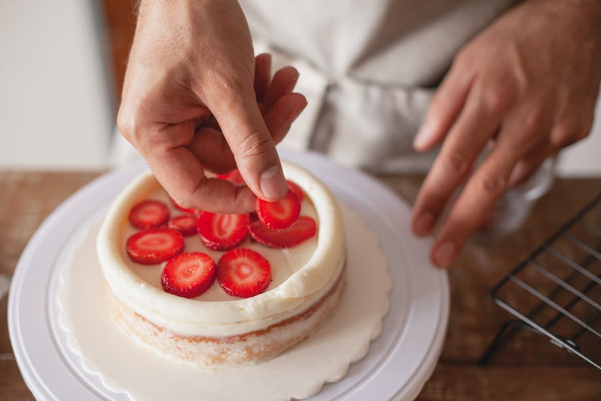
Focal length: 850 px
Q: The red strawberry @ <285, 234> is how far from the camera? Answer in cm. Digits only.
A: 54.8
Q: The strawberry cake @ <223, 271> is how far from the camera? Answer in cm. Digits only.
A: 52.4
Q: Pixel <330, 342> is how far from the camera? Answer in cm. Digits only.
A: 53.3
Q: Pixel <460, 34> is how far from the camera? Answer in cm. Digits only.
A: 68.1
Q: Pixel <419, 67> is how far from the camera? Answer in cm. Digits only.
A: 69.8
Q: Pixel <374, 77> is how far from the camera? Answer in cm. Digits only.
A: 71.2
